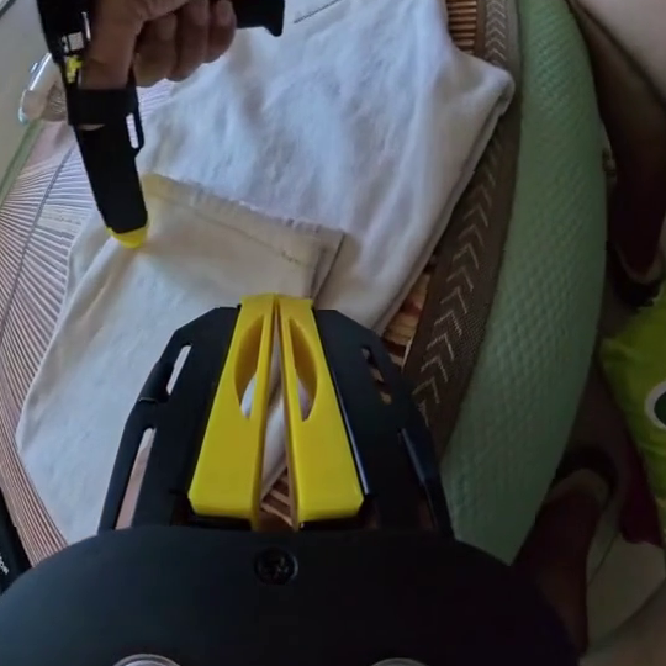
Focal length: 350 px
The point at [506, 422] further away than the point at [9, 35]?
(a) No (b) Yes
a
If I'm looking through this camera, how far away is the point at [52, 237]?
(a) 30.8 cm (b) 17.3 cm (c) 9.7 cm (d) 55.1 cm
d
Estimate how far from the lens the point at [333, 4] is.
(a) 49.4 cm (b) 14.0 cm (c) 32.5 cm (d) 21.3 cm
c
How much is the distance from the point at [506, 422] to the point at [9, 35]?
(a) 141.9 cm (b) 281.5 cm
b
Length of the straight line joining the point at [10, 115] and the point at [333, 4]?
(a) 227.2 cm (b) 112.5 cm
a
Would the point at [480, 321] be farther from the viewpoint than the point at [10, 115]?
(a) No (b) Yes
a
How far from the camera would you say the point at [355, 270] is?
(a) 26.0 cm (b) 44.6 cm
a
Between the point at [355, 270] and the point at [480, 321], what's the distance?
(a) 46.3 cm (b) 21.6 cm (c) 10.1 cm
c
